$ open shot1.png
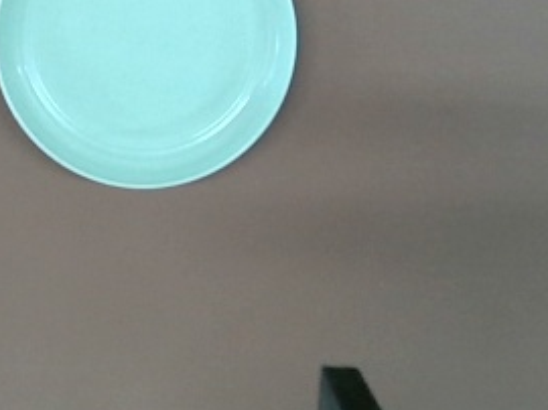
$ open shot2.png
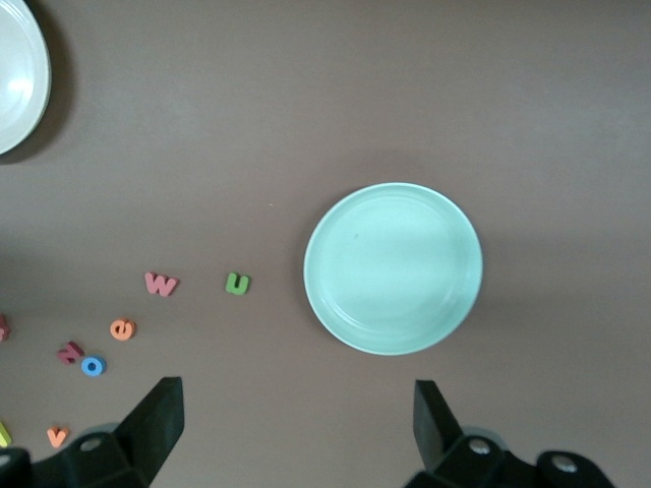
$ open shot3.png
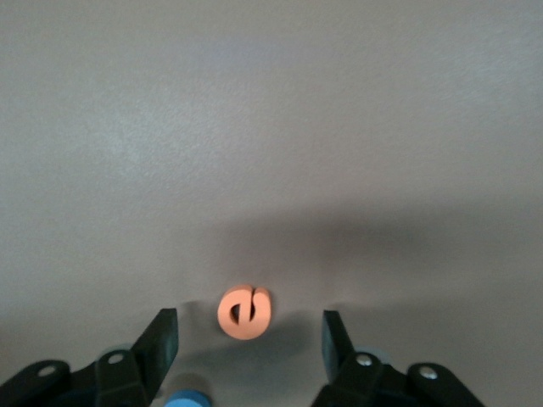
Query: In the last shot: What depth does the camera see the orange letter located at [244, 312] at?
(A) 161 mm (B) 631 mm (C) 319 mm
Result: A
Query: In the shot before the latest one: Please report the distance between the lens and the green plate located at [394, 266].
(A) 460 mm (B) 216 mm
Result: A
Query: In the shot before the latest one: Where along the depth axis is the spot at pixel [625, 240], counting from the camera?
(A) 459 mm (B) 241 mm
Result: A
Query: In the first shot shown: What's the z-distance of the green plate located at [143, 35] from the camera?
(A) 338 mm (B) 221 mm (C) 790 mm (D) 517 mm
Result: D
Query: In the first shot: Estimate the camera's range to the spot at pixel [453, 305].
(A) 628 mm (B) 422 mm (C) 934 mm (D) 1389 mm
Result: A
